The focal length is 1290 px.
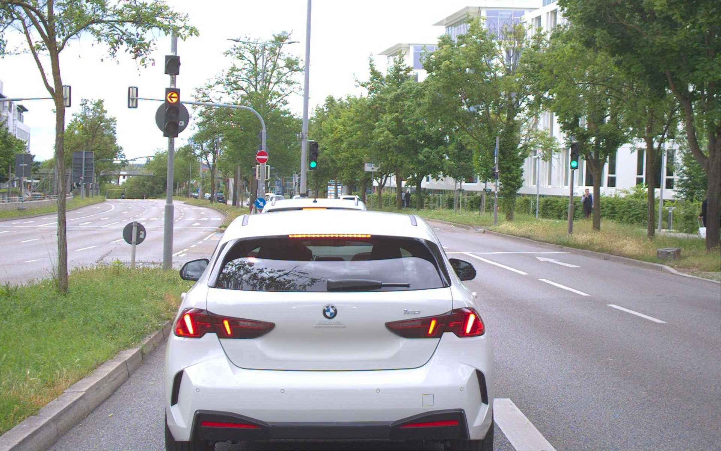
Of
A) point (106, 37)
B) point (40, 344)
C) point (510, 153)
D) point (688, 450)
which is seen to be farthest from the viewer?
point (510, 153)

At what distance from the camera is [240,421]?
21.2ft

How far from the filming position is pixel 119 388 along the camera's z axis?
10.2 meters

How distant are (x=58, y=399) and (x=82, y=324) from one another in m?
3.88

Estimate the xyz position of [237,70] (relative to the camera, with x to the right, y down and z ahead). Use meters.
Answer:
(-7.43, -9.22, 79.21)

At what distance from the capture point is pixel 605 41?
33228mm

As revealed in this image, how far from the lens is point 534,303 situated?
20.0 m

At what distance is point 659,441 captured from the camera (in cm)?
844

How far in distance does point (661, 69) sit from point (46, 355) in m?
25.4

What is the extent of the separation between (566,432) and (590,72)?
1248 inches

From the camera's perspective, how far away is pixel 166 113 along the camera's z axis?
22.6 metres

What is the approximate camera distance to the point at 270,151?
191 ft

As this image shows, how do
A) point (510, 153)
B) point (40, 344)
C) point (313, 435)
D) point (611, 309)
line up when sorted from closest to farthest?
point (313, 435) < point (40, 344) < point (611, 309) < point (510, 153)

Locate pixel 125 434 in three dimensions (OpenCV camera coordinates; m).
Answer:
(-1.55, 1.41, 8.60)

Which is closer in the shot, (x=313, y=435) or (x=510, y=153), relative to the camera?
(x=313, y=435)

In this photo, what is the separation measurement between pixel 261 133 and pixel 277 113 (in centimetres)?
134

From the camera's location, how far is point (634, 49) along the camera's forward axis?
33536 mm

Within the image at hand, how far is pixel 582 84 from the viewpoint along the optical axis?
38442 millimetres

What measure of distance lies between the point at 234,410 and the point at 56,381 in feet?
11.8

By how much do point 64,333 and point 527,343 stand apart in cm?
506

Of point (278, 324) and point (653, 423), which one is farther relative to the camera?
point (653, 423)

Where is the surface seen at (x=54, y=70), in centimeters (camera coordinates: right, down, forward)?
(-369, -181, 1565)

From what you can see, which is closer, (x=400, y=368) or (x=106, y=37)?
(x=400, y=368)
